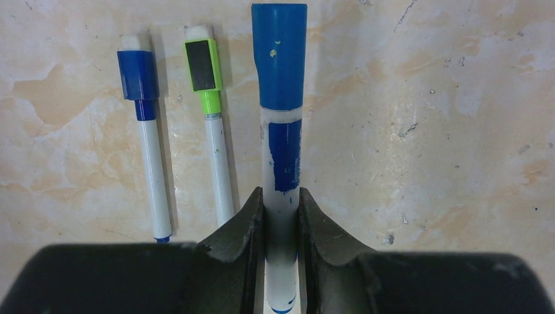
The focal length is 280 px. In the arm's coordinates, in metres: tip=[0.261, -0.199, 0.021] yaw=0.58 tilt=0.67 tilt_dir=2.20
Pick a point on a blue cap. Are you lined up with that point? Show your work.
Blue cap: at (278, 19)
Where the gripper would land if it went straight down: (282, 193)
Offset right in the image ≈ 0.001 m
Offset up in the image ≈ 0.071 m
Image right, in the arm's axes = (cos(yaw), sin(yaw)) = (cos(0.58), sin(0.58)) = (0.836, 0.548)
Image up, in the arm's axes = (-sin(yaw), cos(yaw)) = (-0.548, 0.836)
Move = offset right × image right + offset up × image up = 0.001 × (0.836, 0.548) + 0.071 × (-0.548, 0.836) = (-0.038, 0.060) m
New position = tip + move = (0.261, -0.199) + (-0.038, 0.060) = (0.223, -0.139) m
Length of the move = √((-0.038)² + 0.060²) = 0.071 m
Lined up (within 0.02 m)? 0.071 ≥ 0.02, so no
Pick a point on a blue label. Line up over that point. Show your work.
Blue label: at (284, 132)
Where the gripper would land if it went straight down: (282, 193)
Offset right in the image ≈ 0.002 m
Offset up in the image ≈ 0.038 m
Image right, in the arm's axes = (cos(yaw), sin(yaw)) = (cos(0.58), sin(0.58)) = (0.836, 0.548)
Image up, in the arm's axes = (-sin(yaw), cos(yaw)) = (-0.548, 0.836)
Move = offset right × image right + offset up × image up = 0.002 × (0.836, 0.548) + 0.038 × (-0.548, 0.836) = (-0.019, 0.033) m
New position = tip + move = (0.261, -0.199) + (-0.019, 0.033) = (0.242, -0.166) m
Length of the move = √((-0.019)² + 0.033²) = 0.038 m
Already lined up (within 0.02 m)? 0.038 ≥ 0.02, so no
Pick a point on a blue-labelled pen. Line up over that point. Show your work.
Blue-labelled pen: at (135, 57)
Where the gripper would land if it went straight down: (282, 193)
Offset right in the image ≈ -0.068 m
Offset up in the image ≈ 0.068 m
Image right, in the arm's axes = (cos(yaw), sin(yaw)) = (cos(0.58), sin(0.58)) = (0.836, 0.548)
Image up, in the arm's axes = (-sin(yaw), cos(yaw)) = (-0.548, 0.836)
Move = offset right × image right + offset up × image up = -0.068 × (0.836, 0.548) + 0.068 × (-0.548, 0.836) = (-0.094, 0.020) m
New position = tip + move = (0.261, -0.199) + (-0.094, 0.020) = (0.167, -0.179) m
Length of the move = √((-0.094)² + 0.020²) = 0.096 m
Already lined up (within 0.02 m)? 0.096 ≥ 0.02, so no
